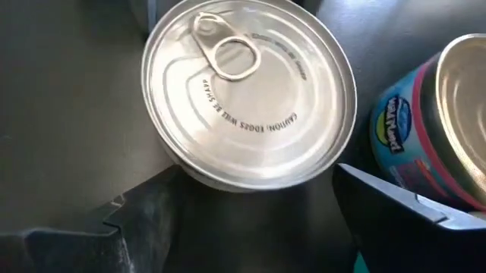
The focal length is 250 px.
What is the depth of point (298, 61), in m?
0.10
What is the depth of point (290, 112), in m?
0.10
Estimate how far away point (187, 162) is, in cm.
8.3
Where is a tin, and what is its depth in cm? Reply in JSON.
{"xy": [248, 87], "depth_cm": 9.5}
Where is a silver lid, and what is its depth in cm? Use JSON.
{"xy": [461, 68], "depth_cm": 10.8}
